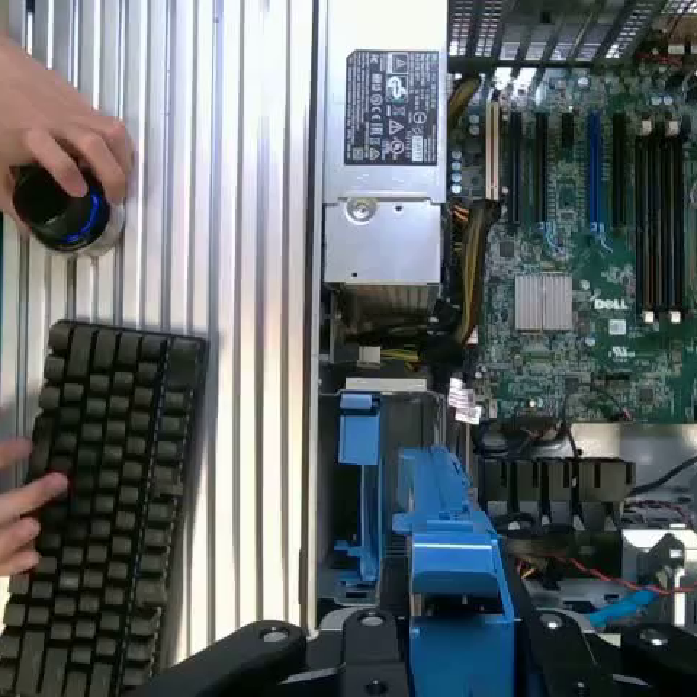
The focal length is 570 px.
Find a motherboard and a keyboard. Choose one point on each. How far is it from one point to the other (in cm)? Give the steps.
Motherboard: at (636, 217), depth ≈ 44.5 cm
Keyboard: at (100, 494), depth ≈ 43.4 cm
Gap across the image ≈ 46.7 cm
Depth gap = 44.5 - 43.4 = 1.1 cm
Total distance = sqrt(gap across the image^2 + depth gap^2) = sqrt(46.7^2 + 1.1^2) = 46.7 cm
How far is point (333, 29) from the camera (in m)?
0.309
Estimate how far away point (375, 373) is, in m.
0.386
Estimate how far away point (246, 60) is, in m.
0.481
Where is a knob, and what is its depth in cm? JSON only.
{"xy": [67, 214], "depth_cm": 41.5}
